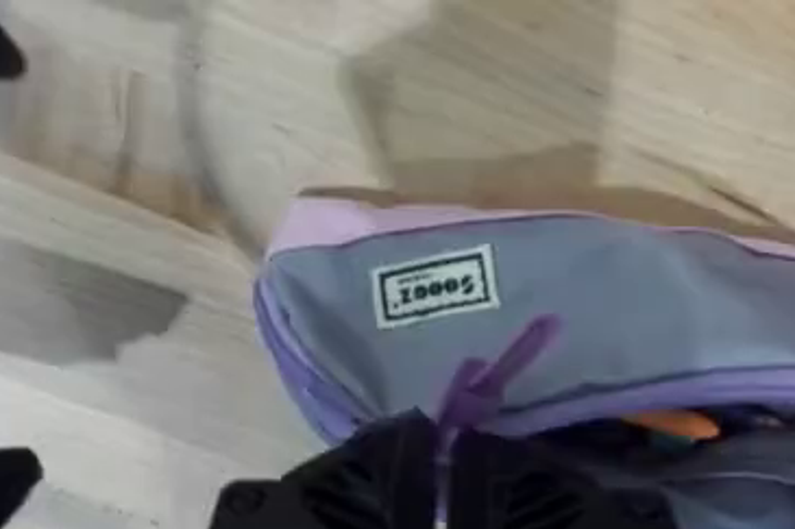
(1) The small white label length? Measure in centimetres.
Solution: 3.8
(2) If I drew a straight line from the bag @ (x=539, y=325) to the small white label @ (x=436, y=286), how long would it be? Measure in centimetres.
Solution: 3.6
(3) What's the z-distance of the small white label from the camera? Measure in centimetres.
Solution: 25.2
